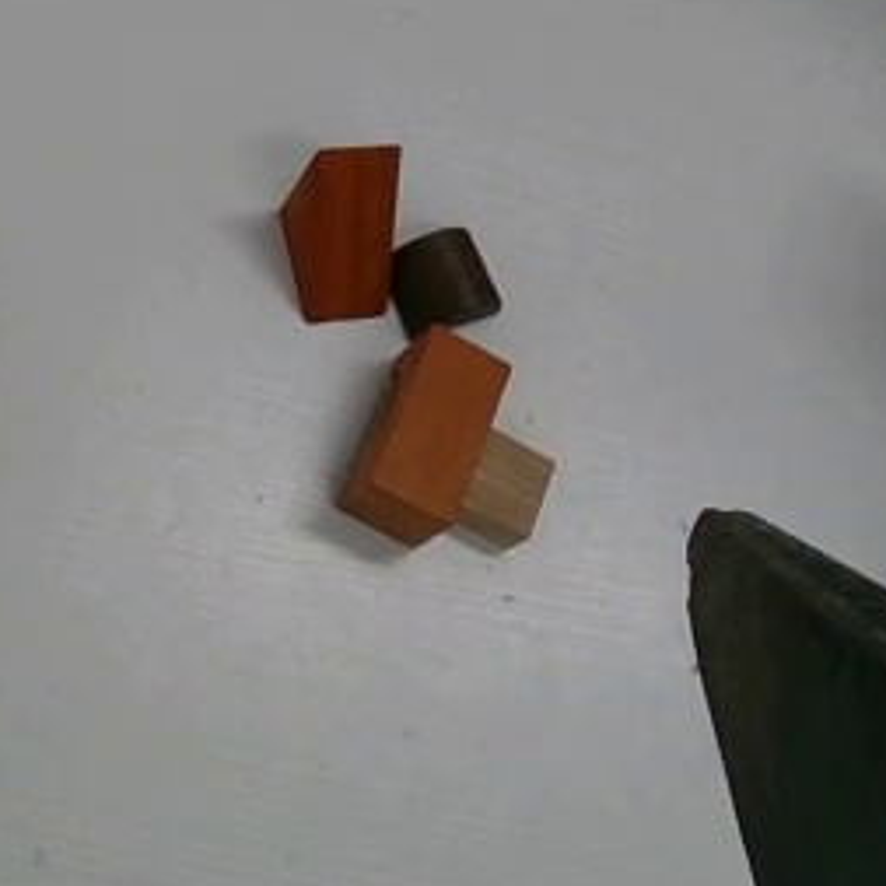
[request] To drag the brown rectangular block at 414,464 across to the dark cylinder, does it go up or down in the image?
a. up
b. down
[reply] a
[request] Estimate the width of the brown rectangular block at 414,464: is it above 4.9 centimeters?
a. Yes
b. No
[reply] b
